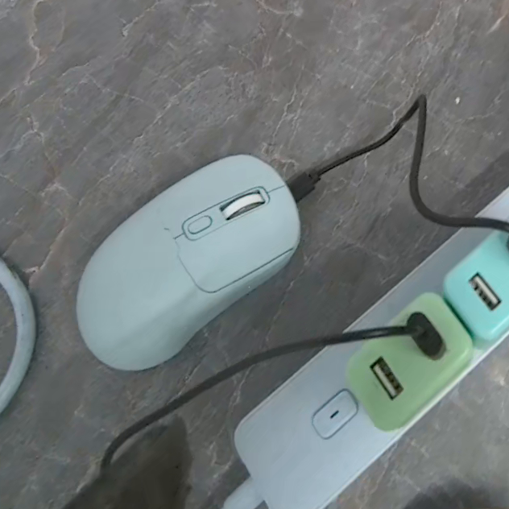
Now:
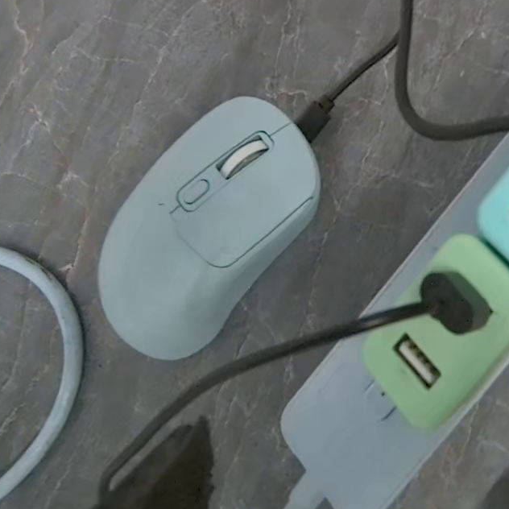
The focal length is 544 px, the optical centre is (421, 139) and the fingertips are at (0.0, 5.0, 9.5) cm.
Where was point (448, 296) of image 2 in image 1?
[427, 327]
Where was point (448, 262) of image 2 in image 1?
[421, 309]
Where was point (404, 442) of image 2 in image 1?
[346, 455]
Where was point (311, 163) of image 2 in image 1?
[296, 222]
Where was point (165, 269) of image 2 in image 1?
[156, 284]
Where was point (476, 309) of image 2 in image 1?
[440, 343]
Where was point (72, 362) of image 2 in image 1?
[22, 358]
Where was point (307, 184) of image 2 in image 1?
[291, 237]
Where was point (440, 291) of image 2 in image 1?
[421, 322]
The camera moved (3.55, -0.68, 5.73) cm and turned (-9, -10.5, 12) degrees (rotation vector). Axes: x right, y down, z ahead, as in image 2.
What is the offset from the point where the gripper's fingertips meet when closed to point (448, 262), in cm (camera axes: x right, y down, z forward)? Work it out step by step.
Same point in image 1: (421, 309)
Lens distortion: small
Corrected for the turn = (421, 309) rotated by (9, 10.5, -12) degrees = (546, 208)
Disparity in x = 546 - 448 = 98 px
Pixels from centre = 546 - 421 = 125 px
Depth = (focal length * move right - pixels from centre * move ahead) / disparity = (544 * 3.55 - 125 * 5.73) / 98 = (1931.2 - 716.25) / 98 = 1214.95 / 98 = 12.4 cm
Right of the camera: about 0.6 cm
Down from the camera: about 2.6 cm
From the fingertips = (right, down, depth) - fingertips = (0.6, 2.6, 12.4) - (0.0, 5.0, 9.5) = (0.6, -2.4, 2.9) cm
Would closing now pinch that exact spot? no
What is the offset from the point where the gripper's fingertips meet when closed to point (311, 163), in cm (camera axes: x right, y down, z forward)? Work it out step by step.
Same point in image 1: (296, 222)
Lens distortion: small
Corrected for the turn = (296, 222) rotated by (9, 10.5, -12) degrees = (409, 148)
Disparity in x = 409 - 311 = 98 px
Pixels from centre = 409 - 421 = -12 px
Depth = (focal length * move right - pixels from centre * move ahead) / disparity = (544 * 3.55 - (-12) * 5.73) / 98 = (1931.2 - (-68.76)) / 98 = 1999.96 / 98 = 20.4 cm
Right of the camera = (x - centre x) * depth / focal length = (311 - 421) * 20.4 / 544 = -4.1 cm
Down from the camera = (y - centre y) * depth / focal length = (163 - 139) * 20.4 / 544 = 0.9 cm
From the fingertips = (right, down, depth) - fingertips = (-4.1, 0.9, 20.4) - (0.0, 5.0, 9.5) = (-4.1, -4.1, 10.9) cm
Would closing now pinch that exact spot? no
